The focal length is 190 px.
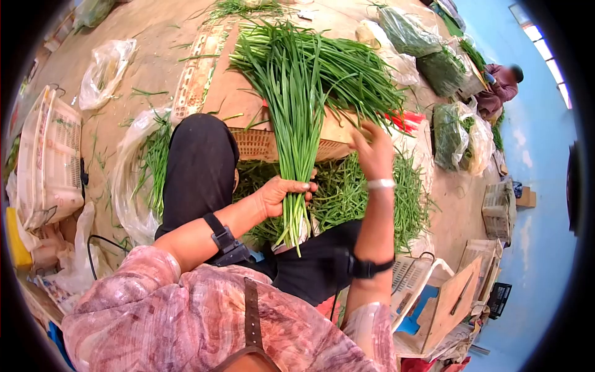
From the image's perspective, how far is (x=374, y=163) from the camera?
0.967ft

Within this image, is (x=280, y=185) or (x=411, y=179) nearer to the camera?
(x=280, y=185)

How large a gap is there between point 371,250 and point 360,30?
1356 millimetres

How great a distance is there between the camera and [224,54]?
0.399 metres

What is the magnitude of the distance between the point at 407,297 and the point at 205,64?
3.554 ft

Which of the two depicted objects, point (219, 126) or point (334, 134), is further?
point (334, 134)

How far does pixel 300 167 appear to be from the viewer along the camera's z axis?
0.383m

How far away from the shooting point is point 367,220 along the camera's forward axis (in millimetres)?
313

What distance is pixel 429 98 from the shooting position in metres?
1.098

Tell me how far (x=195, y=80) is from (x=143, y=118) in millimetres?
381

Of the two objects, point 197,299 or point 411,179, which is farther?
point 411,179

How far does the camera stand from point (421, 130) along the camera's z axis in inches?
39.82

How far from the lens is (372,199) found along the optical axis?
1.001 feet

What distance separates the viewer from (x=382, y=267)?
284 millimetres

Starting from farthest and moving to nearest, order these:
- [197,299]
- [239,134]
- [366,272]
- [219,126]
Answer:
[239,134] > [219,126] > [366,272] > [197,299]

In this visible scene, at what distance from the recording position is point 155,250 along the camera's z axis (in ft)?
0.697

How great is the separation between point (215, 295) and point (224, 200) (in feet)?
0.714

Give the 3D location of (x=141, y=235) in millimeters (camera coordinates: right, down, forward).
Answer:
(-590, 186, 550)

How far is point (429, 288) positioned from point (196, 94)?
1.355 m

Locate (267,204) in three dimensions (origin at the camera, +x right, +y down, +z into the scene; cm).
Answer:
(-4.7, 3.0, 35.6)

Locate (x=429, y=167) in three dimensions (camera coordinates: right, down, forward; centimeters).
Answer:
(90.1, -13.3, 100.8)

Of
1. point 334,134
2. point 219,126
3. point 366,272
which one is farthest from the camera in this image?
point 334,134

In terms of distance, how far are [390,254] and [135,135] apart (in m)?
0.929
